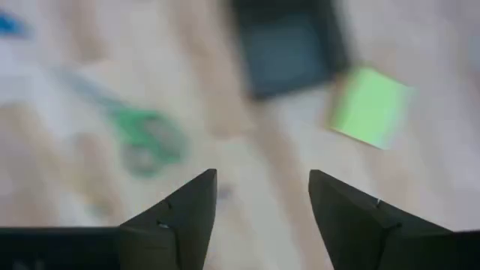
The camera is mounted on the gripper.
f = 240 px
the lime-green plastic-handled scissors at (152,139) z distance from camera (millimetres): 292
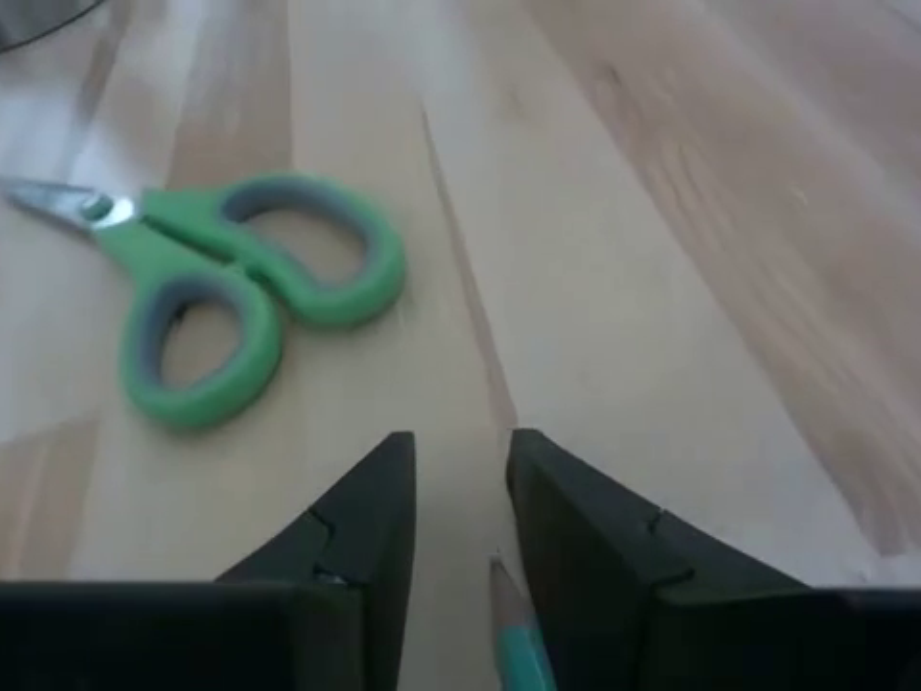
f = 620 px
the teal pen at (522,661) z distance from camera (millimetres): 97
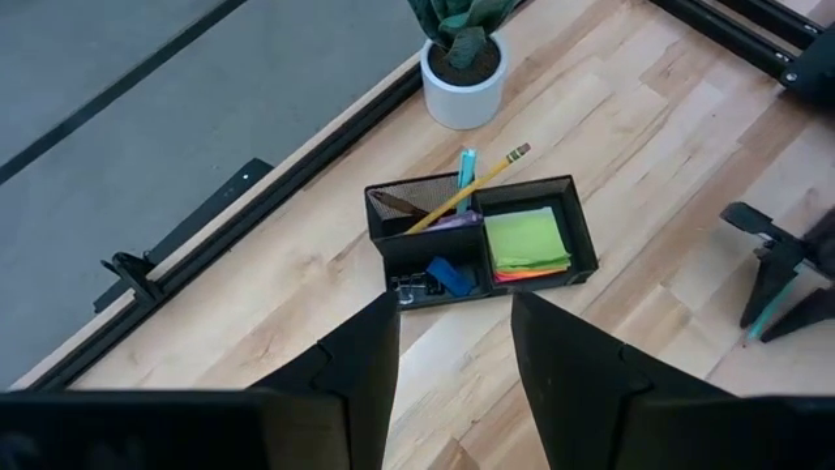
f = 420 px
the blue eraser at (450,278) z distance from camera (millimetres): 442
